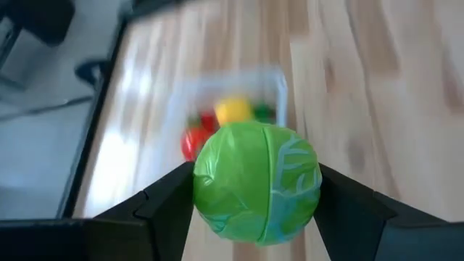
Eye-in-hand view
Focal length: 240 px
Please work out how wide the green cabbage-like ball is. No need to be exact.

2 inches

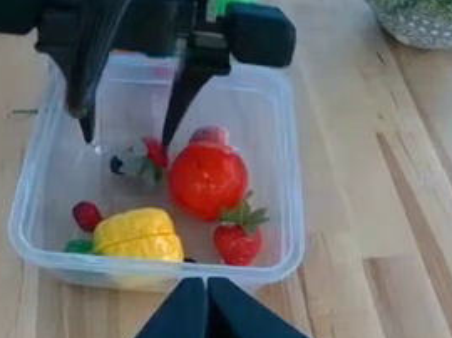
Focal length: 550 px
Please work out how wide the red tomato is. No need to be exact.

2 inches

